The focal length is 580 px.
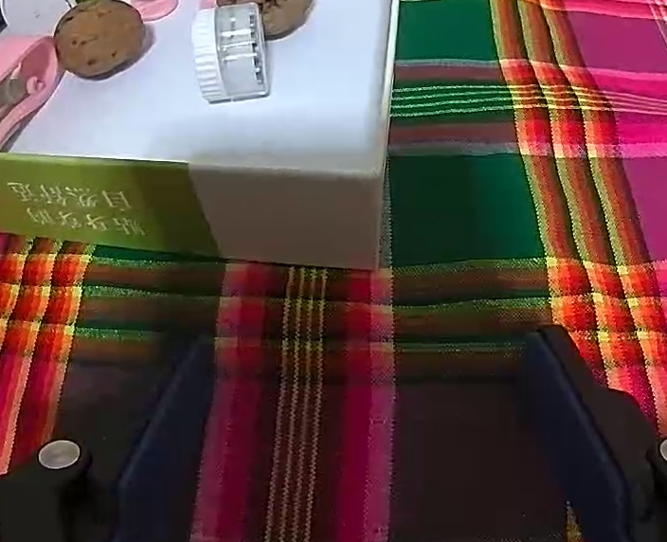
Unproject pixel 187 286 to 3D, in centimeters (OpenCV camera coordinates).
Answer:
(-3.5, 0.4, 13.6)

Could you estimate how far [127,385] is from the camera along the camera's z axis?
0.124m

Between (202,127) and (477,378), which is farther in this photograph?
(202,127)

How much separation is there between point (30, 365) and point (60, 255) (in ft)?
0.100

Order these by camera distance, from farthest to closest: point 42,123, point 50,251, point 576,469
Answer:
point 42,123, point 50,251, point 576,469

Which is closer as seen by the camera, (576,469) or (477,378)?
(576,469)

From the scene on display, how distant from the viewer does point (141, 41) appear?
17.1 centimetres

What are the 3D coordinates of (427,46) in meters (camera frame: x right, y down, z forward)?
(0.030, -0.072, 0.176)

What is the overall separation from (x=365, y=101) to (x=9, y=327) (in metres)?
0.116

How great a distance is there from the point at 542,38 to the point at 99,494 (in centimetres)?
18.2

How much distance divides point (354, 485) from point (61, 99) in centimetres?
14.8

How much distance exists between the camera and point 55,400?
4.82 inches

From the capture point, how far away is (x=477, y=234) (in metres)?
0.139

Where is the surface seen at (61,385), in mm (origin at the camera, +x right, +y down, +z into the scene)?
(-63, 28, 124)

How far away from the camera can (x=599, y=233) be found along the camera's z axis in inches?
5.38

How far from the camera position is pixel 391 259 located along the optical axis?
137 millimetres

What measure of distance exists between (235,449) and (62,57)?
0.419 ft

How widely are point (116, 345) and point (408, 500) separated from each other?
0.073 meters

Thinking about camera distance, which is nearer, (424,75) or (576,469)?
(576,469)

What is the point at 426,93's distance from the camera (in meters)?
0.164

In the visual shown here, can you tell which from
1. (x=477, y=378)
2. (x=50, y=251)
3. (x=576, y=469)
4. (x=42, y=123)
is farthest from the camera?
(x=42, y=123)

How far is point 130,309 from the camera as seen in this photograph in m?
0.133

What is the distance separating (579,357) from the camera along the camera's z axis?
0.315ft
